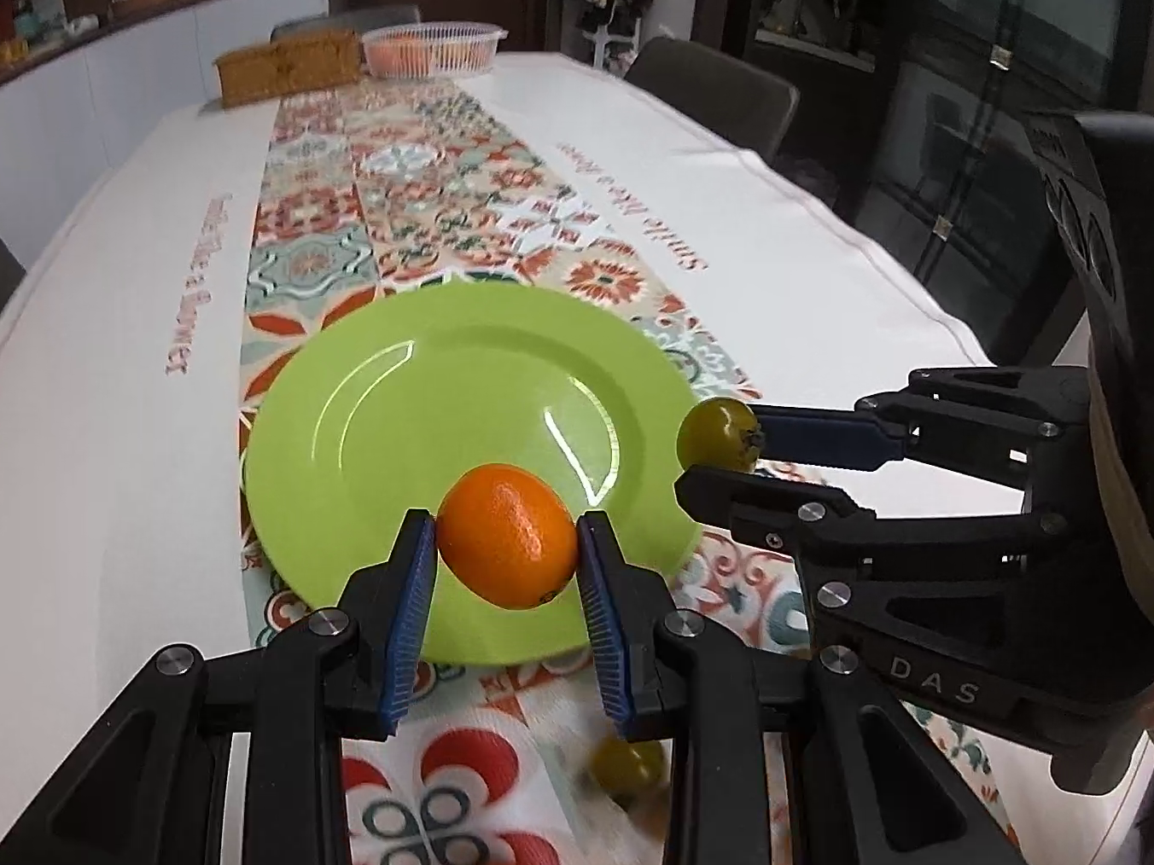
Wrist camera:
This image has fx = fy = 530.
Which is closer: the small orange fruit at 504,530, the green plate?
Of the small orange fruit at 504,530 and the green plate, the shallower in depth is the small orange fruit.
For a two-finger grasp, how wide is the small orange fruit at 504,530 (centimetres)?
To fit around the small orange fruit at 504,530, the fingers should spread 3.4 cm.
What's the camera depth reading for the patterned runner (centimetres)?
The depth at the patterned runner is 45.8 cm.
